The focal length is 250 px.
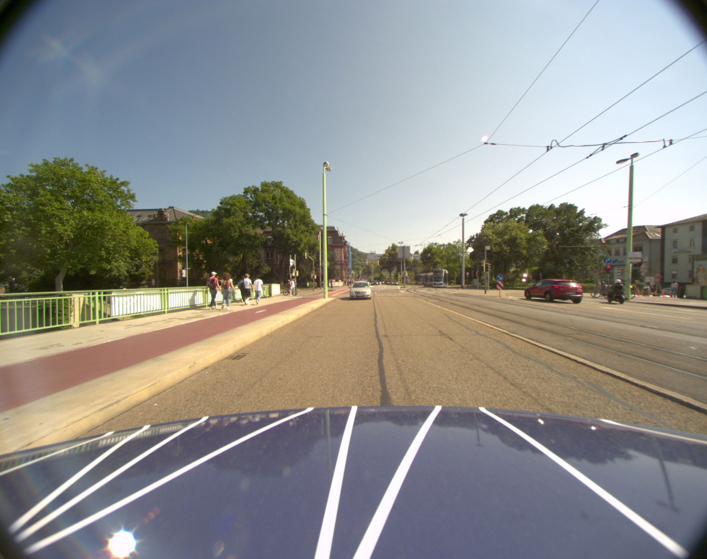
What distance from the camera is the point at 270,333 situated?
7499 mm

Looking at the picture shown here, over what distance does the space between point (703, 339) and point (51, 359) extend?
14.5 meters

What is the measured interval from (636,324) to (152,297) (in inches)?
671

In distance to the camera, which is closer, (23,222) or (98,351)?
(98,351)

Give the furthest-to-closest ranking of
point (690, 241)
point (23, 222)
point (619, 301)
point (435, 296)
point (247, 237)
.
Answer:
1. point (690, 241)
2. point (247, 237)
3. point (23, 222)
4. point (435, 296)
5. point (619, 301)

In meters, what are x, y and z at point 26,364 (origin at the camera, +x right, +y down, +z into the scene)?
(-6.01, 1.51, 4.54)

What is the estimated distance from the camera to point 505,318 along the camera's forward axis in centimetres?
948

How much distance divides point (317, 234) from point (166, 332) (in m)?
55.3

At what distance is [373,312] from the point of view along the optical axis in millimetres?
12423

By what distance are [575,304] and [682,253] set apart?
282 feet

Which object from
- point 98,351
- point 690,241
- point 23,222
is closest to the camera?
point 98,351

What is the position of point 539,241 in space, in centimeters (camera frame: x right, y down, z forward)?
(3305, -720, 4431)

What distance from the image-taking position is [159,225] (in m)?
58.0

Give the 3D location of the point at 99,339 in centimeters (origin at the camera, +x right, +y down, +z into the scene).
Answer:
(-655, 147, 638)

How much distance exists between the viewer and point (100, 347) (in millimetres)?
5645

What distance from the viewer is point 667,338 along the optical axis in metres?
6.30

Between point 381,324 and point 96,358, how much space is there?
7.28 m

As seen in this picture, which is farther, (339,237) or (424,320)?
(339,237)

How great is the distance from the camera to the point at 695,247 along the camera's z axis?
61.3 metres

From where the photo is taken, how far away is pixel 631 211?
1837cm

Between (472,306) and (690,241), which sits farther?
(690,241)

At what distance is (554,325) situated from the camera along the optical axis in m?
8.08

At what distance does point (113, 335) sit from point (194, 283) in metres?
44.2
